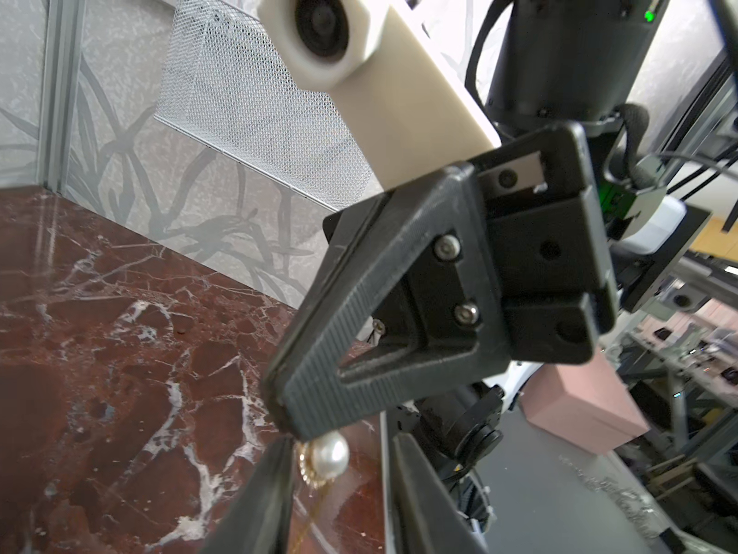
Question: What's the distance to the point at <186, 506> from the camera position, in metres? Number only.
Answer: 0.253

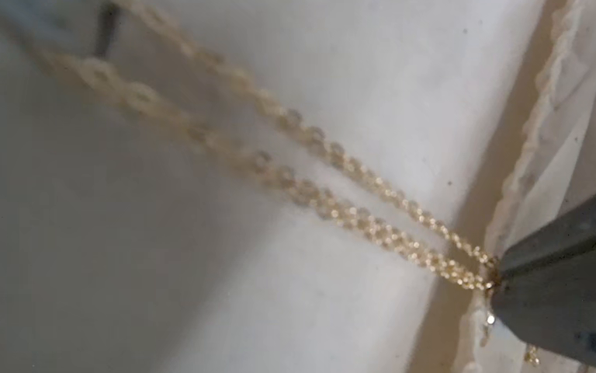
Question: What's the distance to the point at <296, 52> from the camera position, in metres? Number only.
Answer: 0.070

